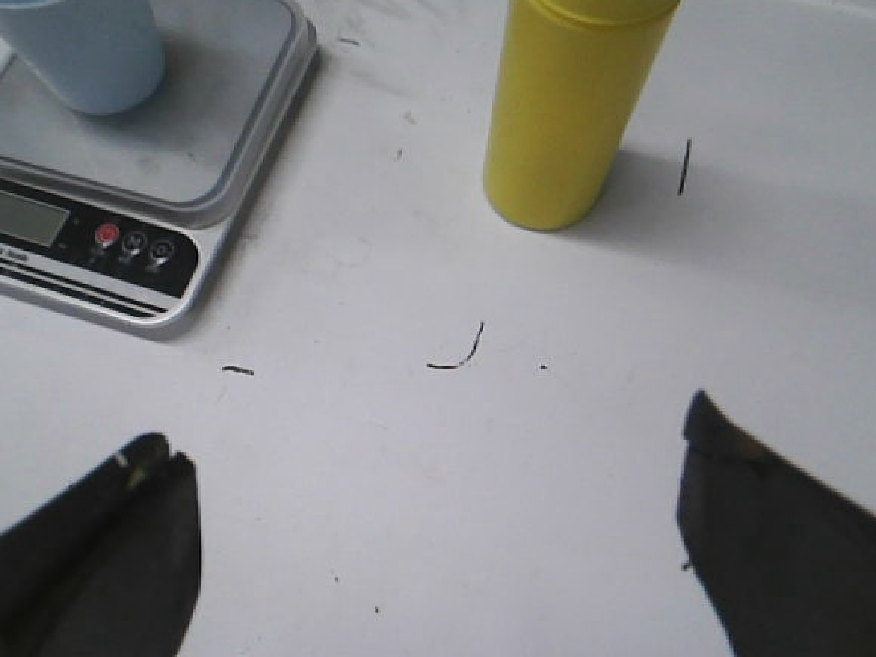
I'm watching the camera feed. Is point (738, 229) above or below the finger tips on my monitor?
above
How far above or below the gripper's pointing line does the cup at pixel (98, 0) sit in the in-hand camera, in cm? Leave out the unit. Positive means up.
6.9
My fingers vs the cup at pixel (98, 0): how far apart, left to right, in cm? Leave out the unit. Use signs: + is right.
-13.7
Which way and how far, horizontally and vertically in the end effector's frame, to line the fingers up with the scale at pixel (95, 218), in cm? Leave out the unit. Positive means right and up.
(-16.5, -3.2)
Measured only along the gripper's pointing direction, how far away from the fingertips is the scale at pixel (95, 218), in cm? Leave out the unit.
25.8
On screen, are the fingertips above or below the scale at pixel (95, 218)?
below
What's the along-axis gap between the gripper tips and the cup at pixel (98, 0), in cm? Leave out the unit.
23.1
